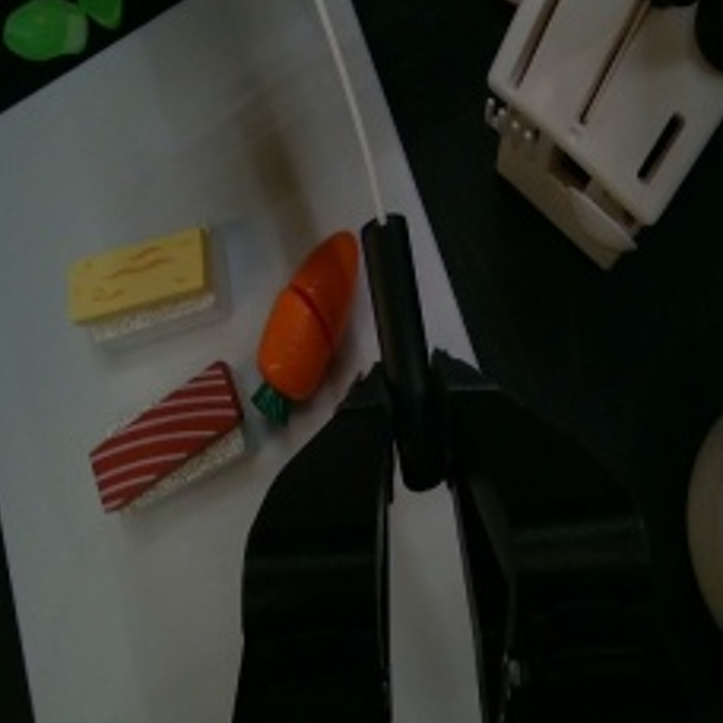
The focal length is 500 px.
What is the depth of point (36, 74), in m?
0.339
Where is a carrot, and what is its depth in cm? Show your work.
Position in the image: (306, 328)
Opposite edges: (275, 309), (338, 338)
Apparent size = √((338 − 275)² + (338 − 309)²) = 69 px
Actual size ≈ 3.4 cm
Distance from the camera = focal length × actual size / apparent size = 500 × 3.4 / 69 = 24.6 cm
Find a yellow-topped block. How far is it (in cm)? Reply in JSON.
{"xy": [175, 267], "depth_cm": 27.0}
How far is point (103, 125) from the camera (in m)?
0.326
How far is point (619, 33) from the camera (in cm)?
16.0
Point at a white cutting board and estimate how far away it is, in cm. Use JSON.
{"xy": [226, 112], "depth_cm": 31.6}
